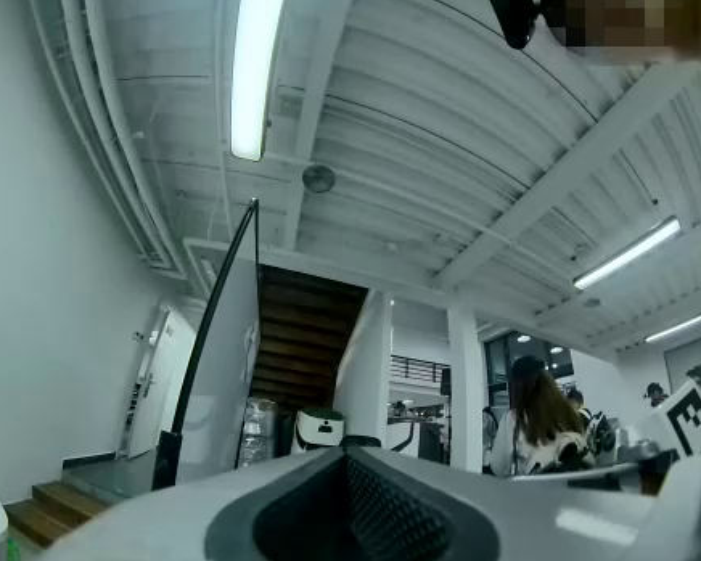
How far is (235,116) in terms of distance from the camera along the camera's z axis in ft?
3.669

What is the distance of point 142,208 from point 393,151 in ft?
6.655

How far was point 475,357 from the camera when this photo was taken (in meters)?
2.311

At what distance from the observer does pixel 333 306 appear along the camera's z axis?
9.432ft

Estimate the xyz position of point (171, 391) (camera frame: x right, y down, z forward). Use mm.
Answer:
(-2720, 1603, 2872)

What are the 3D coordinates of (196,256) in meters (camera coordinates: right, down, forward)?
(-1.590, -0.294, 2.286)

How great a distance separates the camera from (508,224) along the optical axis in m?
1.847

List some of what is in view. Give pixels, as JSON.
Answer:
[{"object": "whiteboard", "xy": [225, 373]}]

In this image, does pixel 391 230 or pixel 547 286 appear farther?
pixel 547 286

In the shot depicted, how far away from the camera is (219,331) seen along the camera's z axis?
0.492 metres

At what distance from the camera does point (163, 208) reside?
6.397ft

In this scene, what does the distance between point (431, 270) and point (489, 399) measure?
20.529 ft

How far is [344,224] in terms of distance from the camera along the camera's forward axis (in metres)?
2.212

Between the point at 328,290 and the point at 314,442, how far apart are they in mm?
1702

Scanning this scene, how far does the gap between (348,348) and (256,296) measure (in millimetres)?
2371

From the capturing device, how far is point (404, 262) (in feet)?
8.592

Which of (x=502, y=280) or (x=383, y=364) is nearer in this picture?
(x=383, y=364)
